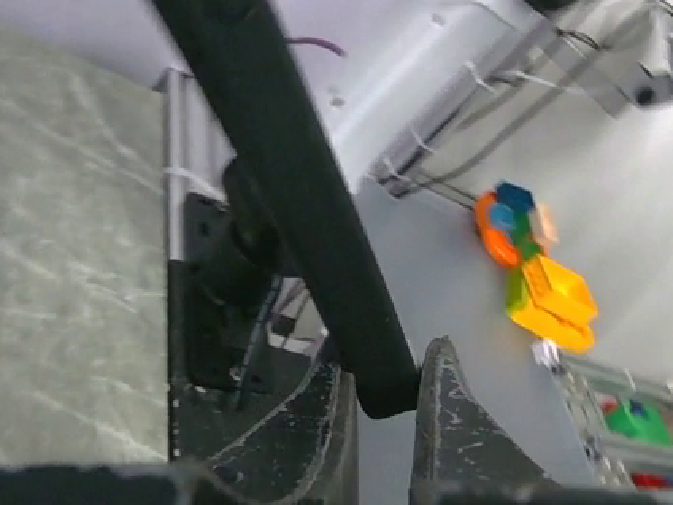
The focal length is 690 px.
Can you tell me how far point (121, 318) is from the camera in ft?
1.729

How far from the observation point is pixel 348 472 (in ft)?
0.253

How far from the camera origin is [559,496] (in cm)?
3.2

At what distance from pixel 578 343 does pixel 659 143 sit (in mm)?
522

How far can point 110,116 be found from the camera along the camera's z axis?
26.21 inches

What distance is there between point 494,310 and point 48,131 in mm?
533

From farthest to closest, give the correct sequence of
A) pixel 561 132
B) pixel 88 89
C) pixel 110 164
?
pixel 561 132, pixel 88 89, pixel 110 164

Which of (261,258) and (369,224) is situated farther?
(369,224)

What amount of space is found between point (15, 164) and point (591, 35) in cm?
60.0

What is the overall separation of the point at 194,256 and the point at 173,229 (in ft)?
0.113

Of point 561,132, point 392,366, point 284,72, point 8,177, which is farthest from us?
point 561,132

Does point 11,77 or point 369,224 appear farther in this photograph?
point 369,224

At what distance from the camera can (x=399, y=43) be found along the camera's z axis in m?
0.419

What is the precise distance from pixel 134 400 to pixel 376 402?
1.367 ft

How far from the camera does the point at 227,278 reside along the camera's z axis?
22.04 inches

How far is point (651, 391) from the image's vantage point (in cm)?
94.4

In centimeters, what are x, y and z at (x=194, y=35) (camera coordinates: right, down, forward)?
(-1.4, -2.2, 7.4)

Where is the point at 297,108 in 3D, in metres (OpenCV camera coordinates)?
(-0.004, -0.016, 0.078)

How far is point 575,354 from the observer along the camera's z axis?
881mm

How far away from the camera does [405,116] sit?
0.447m

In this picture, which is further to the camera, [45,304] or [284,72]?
[45,304]

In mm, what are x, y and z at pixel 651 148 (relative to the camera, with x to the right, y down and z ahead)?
(583, -193, 1206)

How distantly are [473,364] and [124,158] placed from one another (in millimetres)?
415
